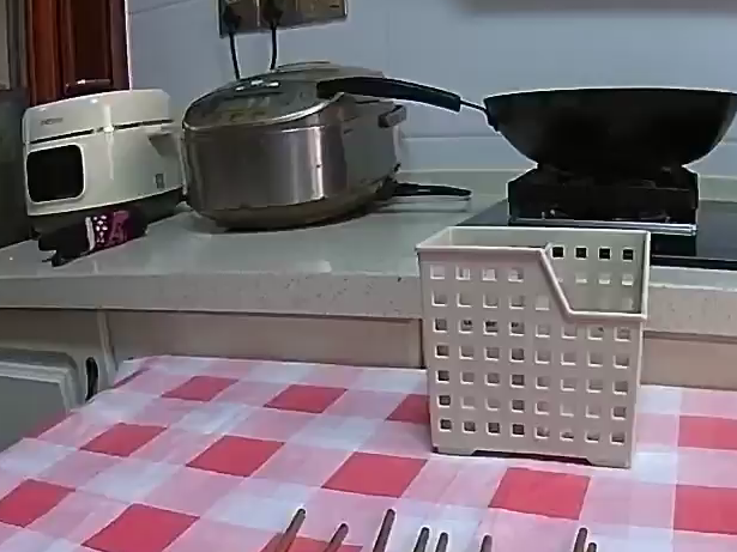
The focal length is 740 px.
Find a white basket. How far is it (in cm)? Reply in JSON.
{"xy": [530, 316], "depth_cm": 46.1}
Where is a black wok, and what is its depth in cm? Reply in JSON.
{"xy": [610, 132], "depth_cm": 72.4}
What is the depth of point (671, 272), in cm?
60.1
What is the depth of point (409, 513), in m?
0.441
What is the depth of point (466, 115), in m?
1.150
